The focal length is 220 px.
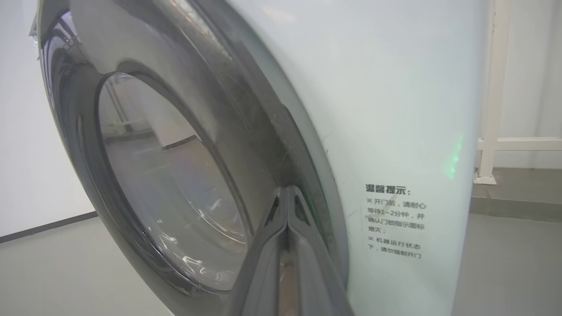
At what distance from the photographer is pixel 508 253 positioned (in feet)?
2.084

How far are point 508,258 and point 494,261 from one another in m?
0.048

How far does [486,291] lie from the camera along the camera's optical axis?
544mm

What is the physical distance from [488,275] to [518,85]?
2.404ft

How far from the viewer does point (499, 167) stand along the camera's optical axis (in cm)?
95.1

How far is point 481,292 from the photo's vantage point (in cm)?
54.6

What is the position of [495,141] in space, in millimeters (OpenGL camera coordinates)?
(856, 137, -819)

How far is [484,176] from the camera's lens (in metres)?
0.880

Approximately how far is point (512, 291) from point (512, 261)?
0.122 metres

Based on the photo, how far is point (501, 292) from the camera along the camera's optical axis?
53.1cm

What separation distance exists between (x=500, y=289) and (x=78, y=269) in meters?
1.625

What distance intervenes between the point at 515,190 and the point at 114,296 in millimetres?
1610

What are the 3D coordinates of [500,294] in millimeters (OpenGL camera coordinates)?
(578, -313, -530)

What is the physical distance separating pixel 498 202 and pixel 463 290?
443mm

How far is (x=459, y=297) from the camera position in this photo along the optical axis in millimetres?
547

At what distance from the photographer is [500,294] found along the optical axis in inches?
20.78

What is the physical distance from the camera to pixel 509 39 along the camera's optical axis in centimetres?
71.1

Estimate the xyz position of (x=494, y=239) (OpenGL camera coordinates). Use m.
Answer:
(0.721, -0.217, -0.691)
